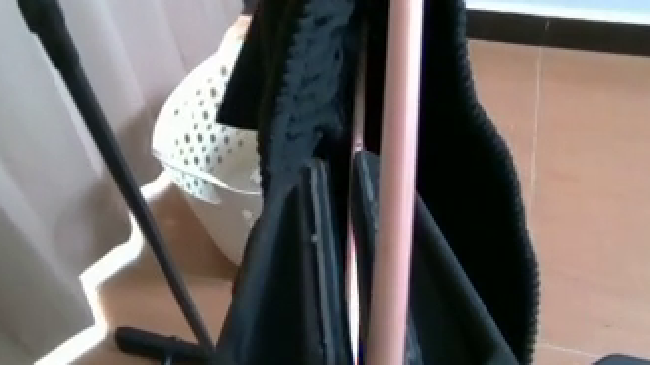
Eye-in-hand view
- distance from camera to the surface at x=250, y=207: 105.7 cm.
- nearer of the surface at x=637, y=185 and the surface at x=175, y=108: The surface at x=175, y=108.
- depth at the surface at x=207, y=185: 104.5 cm.
- measured depth of the surface at x=534, y=78: 165.5 cm.
- deeper object, the surface at x=543, y=147 vs the surface at x=92, y=8: The surface at x=543, y=147.
